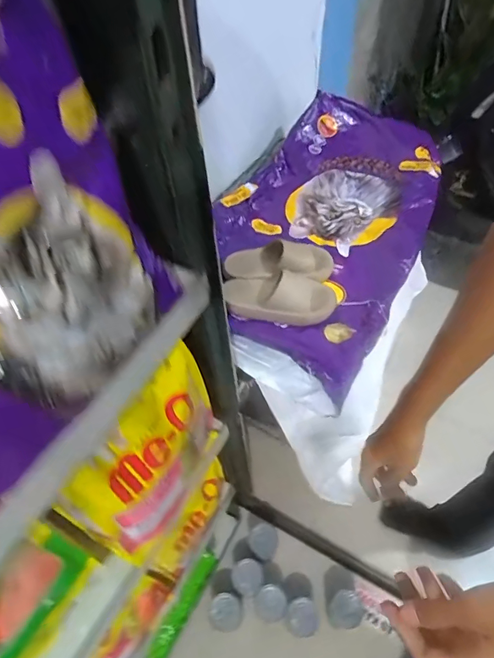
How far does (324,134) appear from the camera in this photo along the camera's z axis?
1.232m

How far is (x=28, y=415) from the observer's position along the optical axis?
23.9 centimetres

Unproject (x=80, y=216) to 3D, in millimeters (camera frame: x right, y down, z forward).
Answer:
(-95, -64, 244)

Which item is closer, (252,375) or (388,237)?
(252,375)

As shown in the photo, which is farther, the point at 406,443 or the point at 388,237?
the point at 388,237

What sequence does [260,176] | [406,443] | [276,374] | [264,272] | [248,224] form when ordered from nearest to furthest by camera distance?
1. [406,443]
2. [276,374]
3. [264,272]
4. [248,224]
5. [260,176]

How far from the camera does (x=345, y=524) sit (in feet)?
3.635

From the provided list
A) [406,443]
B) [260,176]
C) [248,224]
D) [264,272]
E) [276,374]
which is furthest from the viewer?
[260,176]

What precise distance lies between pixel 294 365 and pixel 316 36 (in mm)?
1362

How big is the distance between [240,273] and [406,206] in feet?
1.555

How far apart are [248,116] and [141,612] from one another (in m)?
1.692

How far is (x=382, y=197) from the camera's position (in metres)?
1.106

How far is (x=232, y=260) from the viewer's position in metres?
0.967

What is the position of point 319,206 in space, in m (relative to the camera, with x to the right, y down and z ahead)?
(0.198, -0.331, 1.142)

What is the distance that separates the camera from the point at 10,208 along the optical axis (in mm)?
206

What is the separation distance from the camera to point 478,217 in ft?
7.702

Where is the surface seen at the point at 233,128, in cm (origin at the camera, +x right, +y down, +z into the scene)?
(-5.2, -79.3, 168.7)

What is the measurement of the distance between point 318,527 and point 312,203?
2.944ft

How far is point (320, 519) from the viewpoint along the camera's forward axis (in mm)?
1124

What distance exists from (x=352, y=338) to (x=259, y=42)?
112.5 cm

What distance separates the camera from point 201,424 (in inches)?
21.33

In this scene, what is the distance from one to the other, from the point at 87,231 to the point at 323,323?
0.671m
